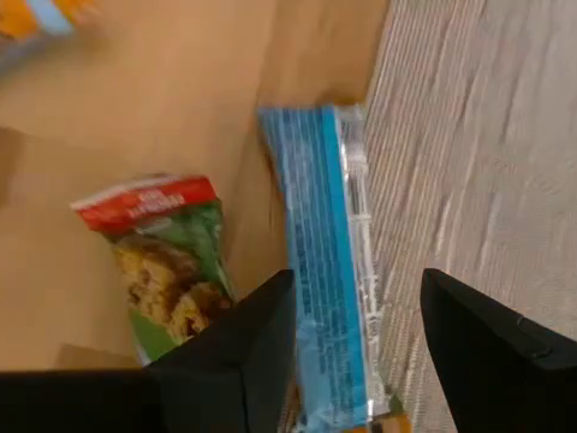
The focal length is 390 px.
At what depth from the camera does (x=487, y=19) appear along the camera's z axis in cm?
16.2

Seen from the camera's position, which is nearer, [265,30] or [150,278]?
[150,278]

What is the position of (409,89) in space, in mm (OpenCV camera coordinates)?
(50, -52, 155)

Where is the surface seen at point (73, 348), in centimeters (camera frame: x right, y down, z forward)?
(-7.0, 4.3, 13.4)

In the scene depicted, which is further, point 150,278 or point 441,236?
point 441,236

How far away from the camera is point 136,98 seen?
0.14 meters

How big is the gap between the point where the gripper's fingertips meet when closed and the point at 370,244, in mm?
41

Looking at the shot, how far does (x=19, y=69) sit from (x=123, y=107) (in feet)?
0.12

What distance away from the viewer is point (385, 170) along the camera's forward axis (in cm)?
15.1

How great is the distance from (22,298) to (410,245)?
0.446 feet

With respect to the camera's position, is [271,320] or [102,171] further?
[102,171]

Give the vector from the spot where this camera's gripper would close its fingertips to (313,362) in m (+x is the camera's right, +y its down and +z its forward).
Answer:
(-0.012, 0.029, 0.018)

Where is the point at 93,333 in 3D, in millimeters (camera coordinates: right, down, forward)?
(-65, 39, 135)

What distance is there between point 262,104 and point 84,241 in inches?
3.09

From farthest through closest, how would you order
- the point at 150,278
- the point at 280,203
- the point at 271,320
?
the point at 280,203
the point at 150,278
the point at 271,320

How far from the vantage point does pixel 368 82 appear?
0.504 feet

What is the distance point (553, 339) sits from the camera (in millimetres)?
61

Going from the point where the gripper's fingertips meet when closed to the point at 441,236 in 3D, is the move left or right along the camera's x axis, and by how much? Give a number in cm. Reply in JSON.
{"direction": "right", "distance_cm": 4.1}

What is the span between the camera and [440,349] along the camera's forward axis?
0.285 ft

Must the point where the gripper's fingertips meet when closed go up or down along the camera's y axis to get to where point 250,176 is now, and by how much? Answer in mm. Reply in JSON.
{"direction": "up", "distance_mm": 34}

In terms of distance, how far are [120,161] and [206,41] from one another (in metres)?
0.05

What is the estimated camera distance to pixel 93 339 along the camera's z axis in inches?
5.31

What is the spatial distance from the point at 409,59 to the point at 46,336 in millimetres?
167

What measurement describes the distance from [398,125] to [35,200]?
133mm

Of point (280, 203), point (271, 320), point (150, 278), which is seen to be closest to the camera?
point (271, 320)

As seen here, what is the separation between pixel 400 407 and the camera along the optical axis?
0.461 ft

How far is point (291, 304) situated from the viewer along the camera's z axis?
9.5cm
